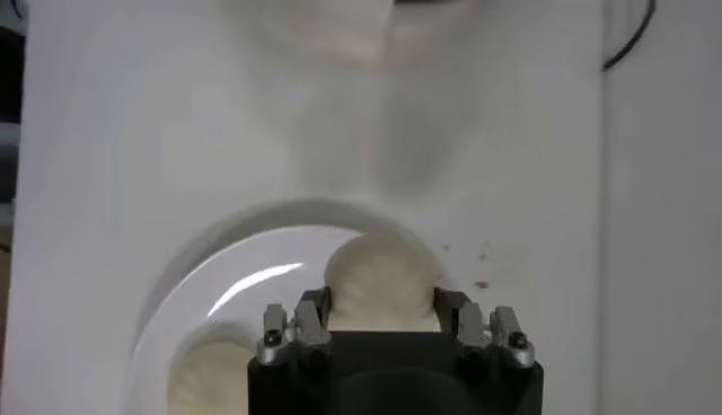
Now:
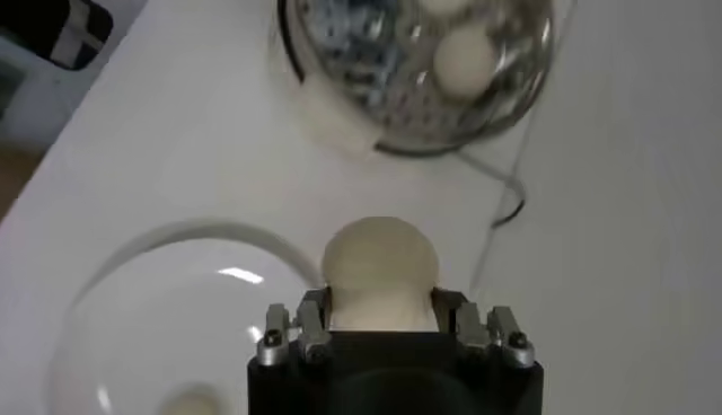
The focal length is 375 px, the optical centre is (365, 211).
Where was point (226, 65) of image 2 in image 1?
[170, 31]
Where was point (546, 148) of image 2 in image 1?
out of view
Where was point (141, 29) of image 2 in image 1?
[50, 22]
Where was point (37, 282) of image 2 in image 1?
[58, 362]
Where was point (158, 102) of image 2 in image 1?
[107, 107]
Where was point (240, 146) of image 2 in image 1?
[224, 126]
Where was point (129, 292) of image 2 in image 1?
[160, 343]
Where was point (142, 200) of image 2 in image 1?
[135, 232]
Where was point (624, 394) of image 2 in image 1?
out of view
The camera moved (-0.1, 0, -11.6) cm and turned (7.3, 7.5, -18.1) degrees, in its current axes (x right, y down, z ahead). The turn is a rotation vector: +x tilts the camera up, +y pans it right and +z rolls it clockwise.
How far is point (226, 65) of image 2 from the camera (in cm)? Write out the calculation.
In image 1: (170, 31)
Lens distortion: small
Corrected for the turn = (170, 31) rotated by (-7.3, -7.5, 18.1) degrees = (179, 18)
Shift in x = 179 − 226 = -47 px
Pixels from centre = 179 − 365 = -186 px
Depth = (focal length × move right − pixels from centre × move ahead) ÷ shift = (375 × (-0.1) − (-186) × (-11.6)) ÷ (-47) = (-37.5 − 2157.6) ÷ (-47) = -2195.1 ÷ (-47) = 46.7 cm
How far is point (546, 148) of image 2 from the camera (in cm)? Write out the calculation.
In image 1: out of view, so can't triangulate
Estimated depth ≈ 60.7 cm
